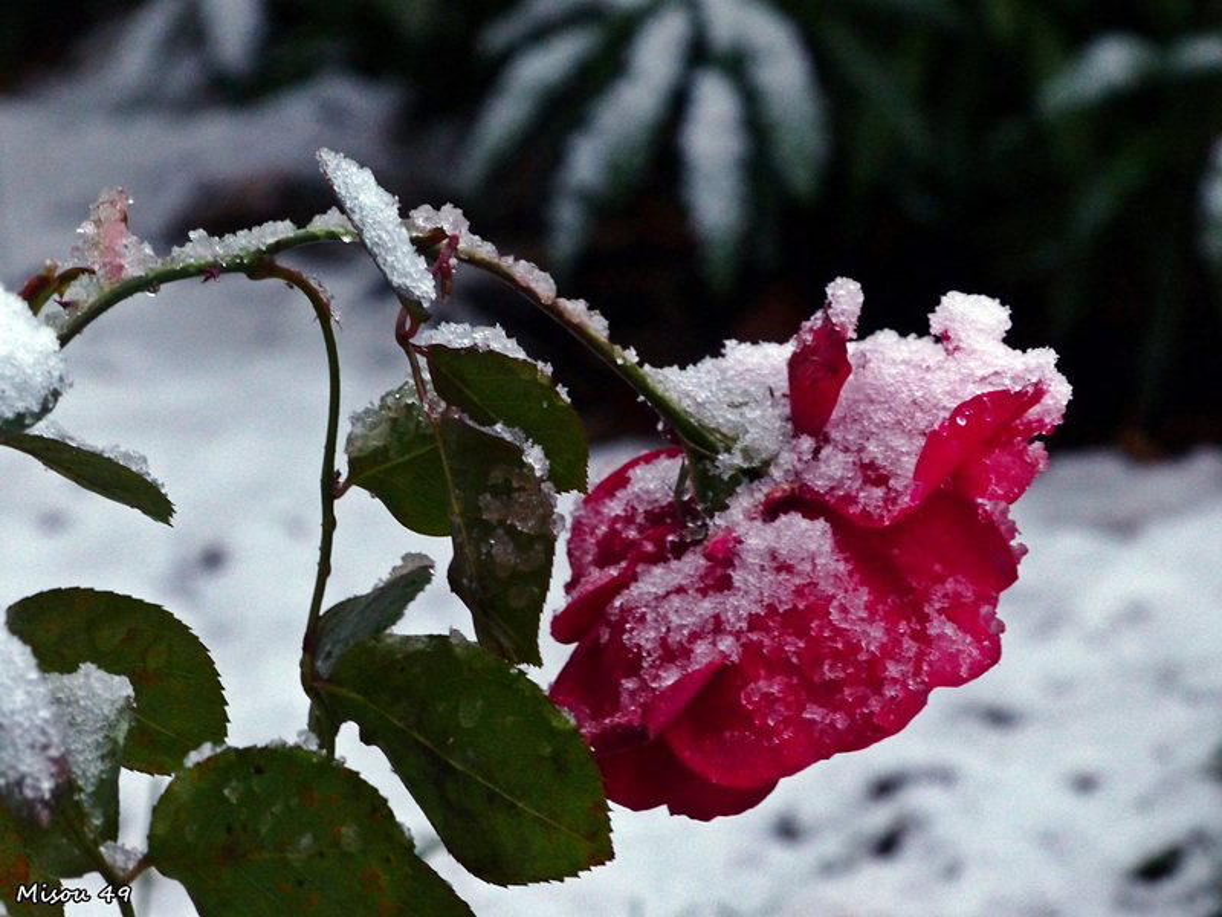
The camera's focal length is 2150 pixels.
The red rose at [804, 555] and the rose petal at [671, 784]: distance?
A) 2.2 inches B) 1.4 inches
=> B) 1.4 inches
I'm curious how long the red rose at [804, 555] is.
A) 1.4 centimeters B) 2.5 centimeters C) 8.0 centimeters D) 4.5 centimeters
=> C) 8.0 centimeters
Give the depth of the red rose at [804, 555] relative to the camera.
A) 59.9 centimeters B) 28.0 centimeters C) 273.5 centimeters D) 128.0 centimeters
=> B) 28.0 centimeters
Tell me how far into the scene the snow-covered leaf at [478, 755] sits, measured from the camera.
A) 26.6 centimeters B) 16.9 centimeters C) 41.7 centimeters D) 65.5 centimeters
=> A) 26.6 centimeters
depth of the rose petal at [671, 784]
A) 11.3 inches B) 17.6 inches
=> A) 11.3 inches
